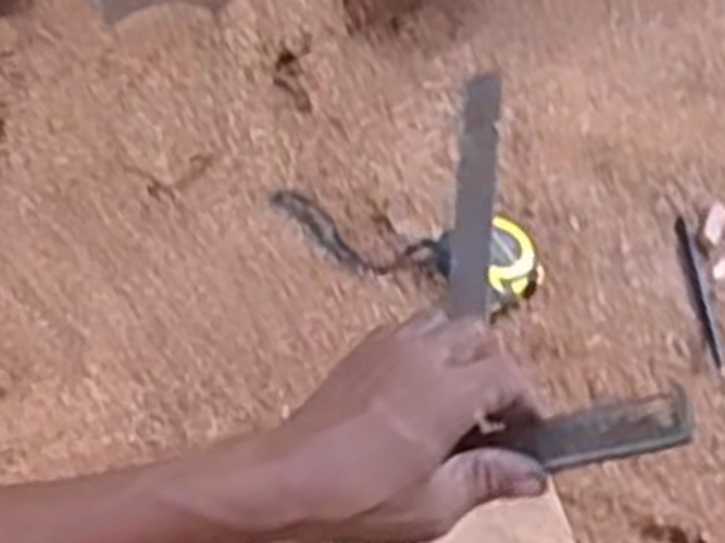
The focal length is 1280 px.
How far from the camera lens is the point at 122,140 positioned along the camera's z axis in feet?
2.81

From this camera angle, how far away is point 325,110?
3.159ft

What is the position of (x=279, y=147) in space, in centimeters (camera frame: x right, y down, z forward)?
(-6.0, -8.9, 92.0)

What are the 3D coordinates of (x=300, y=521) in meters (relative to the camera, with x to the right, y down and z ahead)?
(-0.027, 0.105, 0.538)

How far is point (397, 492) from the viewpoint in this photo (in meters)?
0.54

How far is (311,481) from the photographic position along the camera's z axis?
53.9 centimetres

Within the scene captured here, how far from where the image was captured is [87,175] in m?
0.84

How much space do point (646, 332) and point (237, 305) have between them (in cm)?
29.7

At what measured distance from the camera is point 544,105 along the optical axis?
1034 millimetres

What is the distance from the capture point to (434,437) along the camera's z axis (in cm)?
55.7

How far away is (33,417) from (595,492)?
13.95 inches

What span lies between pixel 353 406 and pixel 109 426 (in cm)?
24.0

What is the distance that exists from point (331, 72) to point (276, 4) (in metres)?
0.07

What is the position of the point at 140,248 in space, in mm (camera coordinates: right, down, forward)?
(-147, -15, 840)

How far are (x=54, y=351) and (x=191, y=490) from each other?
0.858 ft

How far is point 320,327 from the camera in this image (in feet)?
2.76

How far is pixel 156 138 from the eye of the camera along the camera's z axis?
2.850ft
